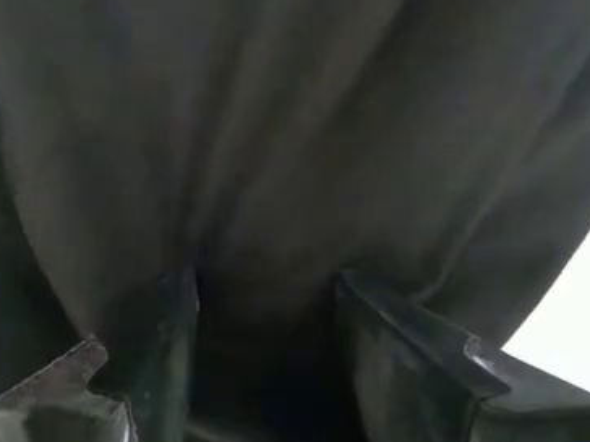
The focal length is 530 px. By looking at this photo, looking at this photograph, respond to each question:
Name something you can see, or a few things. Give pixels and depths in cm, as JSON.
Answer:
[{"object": "black cloth", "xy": [258, 290], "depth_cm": 11.1}]

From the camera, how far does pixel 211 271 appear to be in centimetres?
11.0

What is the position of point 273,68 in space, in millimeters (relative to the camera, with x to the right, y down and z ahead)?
(-4, -28, 97)

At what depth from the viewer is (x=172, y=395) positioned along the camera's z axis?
0.081 metres

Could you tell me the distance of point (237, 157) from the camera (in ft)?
0.337

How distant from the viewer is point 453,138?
0.332 feet

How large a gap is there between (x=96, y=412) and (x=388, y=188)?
0.070 m

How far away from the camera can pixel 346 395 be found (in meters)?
0.119

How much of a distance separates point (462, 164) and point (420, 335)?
0.127 feet

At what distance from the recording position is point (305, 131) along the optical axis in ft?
0.333

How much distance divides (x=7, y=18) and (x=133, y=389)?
7.6 cm

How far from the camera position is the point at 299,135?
0.102m

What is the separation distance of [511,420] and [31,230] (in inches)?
3.70

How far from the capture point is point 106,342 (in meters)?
0.071

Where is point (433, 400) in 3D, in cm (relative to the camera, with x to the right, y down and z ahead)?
(1.7, 2.3, 7.0)
